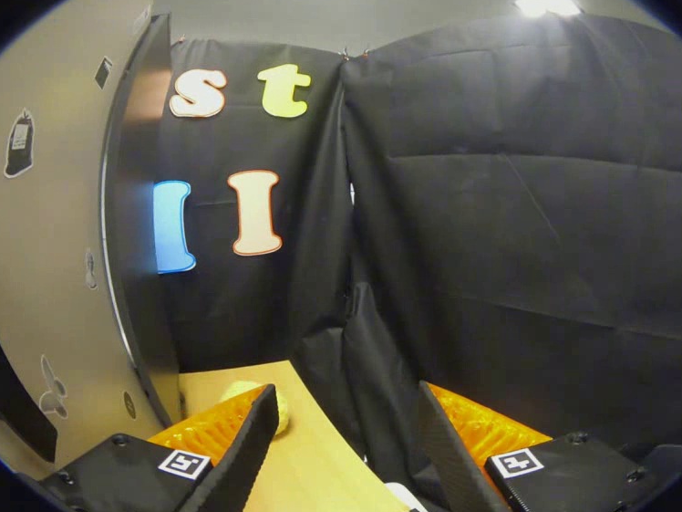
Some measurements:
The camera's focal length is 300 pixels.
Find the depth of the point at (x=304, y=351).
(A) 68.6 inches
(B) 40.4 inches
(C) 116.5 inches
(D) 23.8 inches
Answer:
(B) 40.4 inches
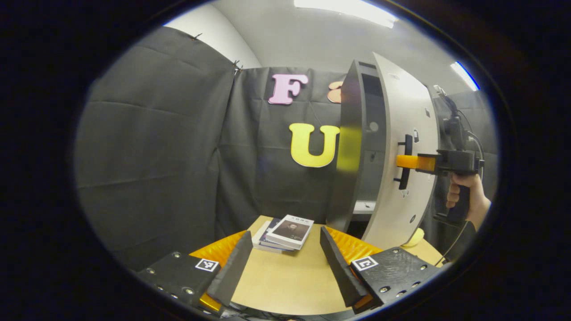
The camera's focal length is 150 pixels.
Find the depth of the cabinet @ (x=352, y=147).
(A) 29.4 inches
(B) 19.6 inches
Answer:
(B) 19.6 inches
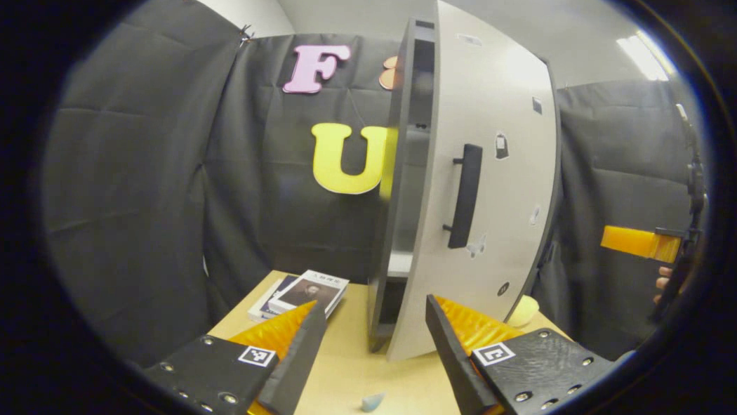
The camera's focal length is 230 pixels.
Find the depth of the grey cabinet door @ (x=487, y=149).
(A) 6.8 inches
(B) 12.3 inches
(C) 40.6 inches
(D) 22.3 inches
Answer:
(B) 12.3 inches
